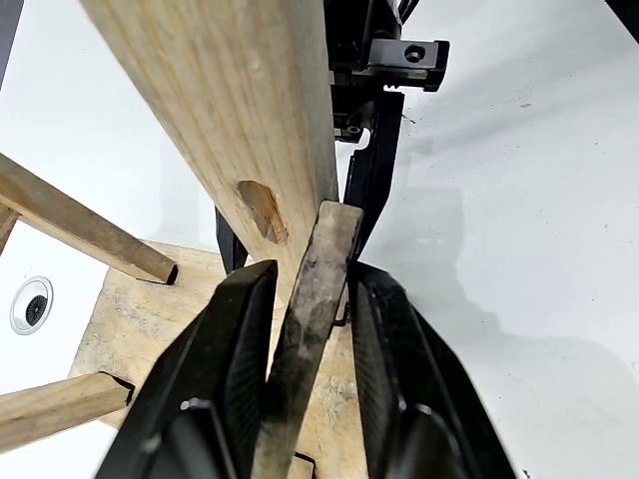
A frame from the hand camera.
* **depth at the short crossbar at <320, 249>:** 3.5 in
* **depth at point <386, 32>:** 4.9 in
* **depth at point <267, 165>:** 3.3 in
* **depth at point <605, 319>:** 6.9 in
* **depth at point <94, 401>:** 7.7 in
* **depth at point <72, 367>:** 9.9 in
